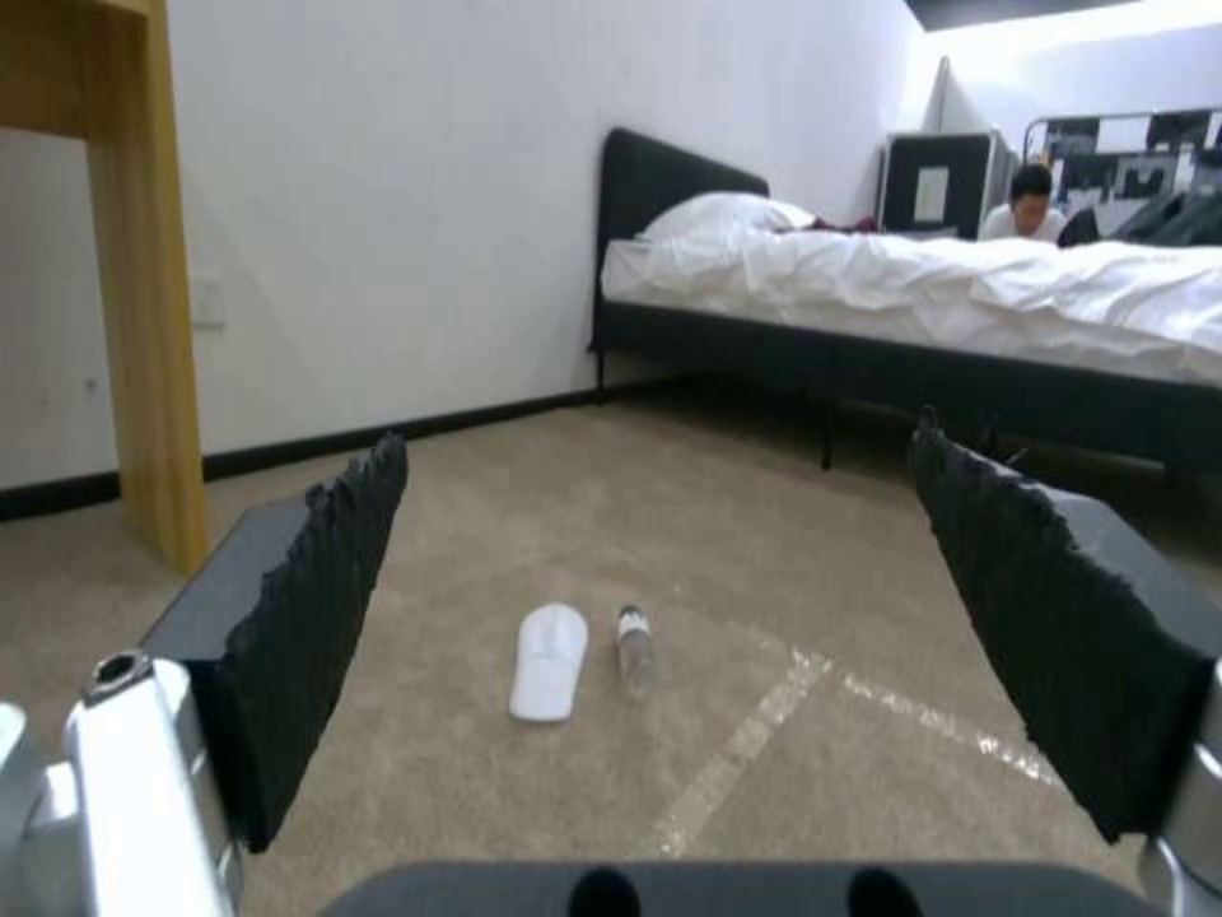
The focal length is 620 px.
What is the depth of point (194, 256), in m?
1.45
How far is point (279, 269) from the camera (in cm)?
160.0
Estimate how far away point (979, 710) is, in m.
0.94
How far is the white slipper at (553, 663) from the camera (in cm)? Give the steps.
True size ≈ 10.0 cm
Opposite edges: (516, 658), (581, 667)
Size in the image = sqrt((581 - 516)^2 + (667 - 658)^2) = 66 px
Distance = focal length * true size / size in the image = 620 * 10.0 / 66 = 93.9 cm
